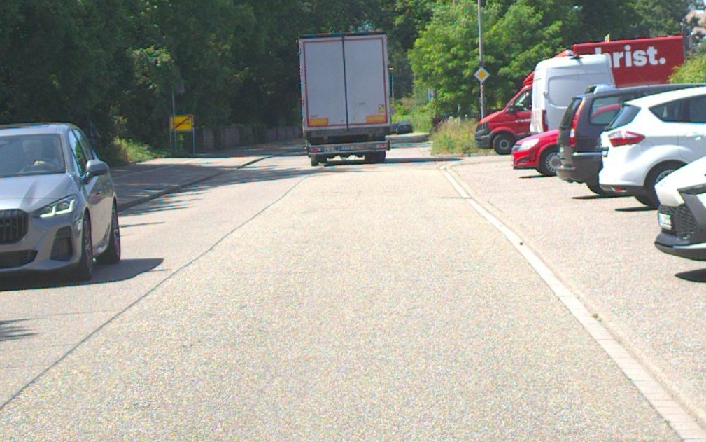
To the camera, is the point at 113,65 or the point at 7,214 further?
the point at 113,65

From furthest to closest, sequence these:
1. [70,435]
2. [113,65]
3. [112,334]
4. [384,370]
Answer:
[113,65]
[112,334]
[384,370]
[70,435]

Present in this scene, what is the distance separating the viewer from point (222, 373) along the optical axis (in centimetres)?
1436

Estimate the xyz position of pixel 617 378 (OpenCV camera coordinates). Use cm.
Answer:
(155, 92, 1404)

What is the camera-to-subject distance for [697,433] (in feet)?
38.8

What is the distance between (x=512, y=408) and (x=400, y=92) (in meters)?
56.4

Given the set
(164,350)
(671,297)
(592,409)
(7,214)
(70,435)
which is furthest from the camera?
(7,214)

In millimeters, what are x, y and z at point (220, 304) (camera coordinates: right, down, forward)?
(-1065, 661, 19254)

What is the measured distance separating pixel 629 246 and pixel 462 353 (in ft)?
32.7

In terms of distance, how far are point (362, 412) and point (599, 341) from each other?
4195 millimetres

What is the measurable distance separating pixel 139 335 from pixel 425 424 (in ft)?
16.7

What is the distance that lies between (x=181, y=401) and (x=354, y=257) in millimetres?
12074

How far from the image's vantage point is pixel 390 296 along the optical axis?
1991cm

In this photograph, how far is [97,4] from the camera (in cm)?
6777

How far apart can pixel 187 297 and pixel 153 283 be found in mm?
2104

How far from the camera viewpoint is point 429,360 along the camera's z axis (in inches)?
594

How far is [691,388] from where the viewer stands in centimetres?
1342

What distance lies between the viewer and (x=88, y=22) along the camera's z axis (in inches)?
2624

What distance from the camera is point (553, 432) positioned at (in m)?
11.8

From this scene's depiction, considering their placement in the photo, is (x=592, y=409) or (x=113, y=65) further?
(x=113, y=65)

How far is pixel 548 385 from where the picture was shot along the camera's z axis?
13.8 meters

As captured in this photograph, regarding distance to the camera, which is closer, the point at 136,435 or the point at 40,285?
the point at 136,435

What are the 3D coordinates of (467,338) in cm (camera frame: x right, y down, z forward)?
(79, 80, 1647)
